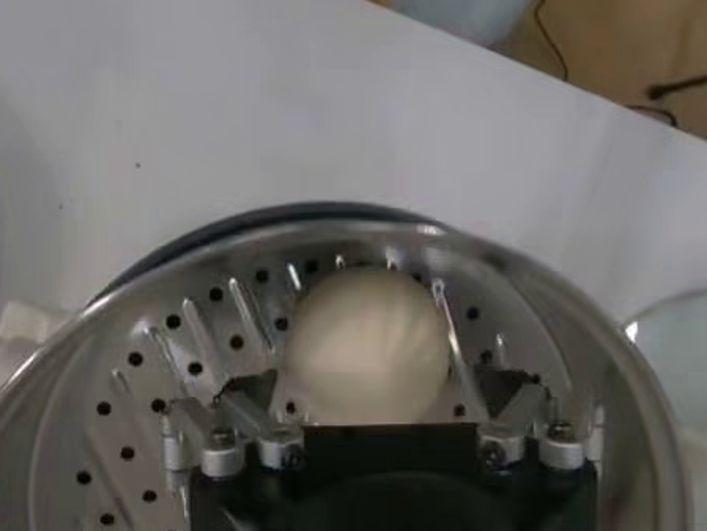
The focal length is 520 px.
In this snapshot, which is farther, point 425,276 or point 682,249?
point 682,249

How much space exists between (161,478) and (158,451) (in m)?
0.014

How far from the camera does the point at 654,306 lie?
1.482ft

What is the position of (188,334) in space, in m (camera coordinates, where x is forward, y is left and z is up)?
(0.241, 0.076, -0.032)

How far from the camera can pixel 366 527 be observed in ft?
0.396

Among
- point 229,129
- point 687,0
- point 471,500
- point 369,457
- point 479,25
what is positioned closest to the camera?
point 471,500

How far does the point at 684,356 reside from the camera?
1.519 ft

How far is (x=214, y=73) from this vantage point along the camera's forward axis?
0.364 meters

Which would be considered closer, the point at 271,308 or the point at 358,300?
the point at 358,300

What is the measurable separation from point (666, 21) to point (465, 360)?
4.128 feet

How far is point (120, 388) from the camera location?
0.241 meters

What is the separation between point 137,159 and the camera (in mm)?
366

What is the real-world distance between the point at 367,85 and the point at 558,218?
188 millimetres

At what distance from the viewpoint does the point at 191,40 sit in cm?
35.7

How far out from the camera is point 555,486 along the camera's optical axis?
0.137m

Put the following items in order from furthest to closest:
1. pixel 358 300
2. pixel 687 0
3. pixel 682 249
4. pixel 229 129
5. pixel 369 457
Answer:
pixel 687 0 > pixel 682 249 > pixel 229 129 > pixel 358 300 > pixel 369 457

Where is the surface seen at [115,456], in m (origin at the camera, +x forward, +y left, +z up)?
(0.246, 0.113, -0.090)

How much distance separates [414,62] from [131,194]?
0.742 ft

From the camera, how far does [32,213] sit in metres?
0.360

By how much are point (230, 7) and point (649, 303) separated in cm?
41.7

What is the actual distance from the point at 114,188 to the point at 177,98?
0.252ft

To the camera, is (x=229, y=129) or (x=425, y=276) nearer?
(x=425, y=276)

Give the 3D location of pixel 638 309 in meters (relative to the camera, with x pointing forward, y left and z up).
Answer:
(0.451, -0.252, -0.039)
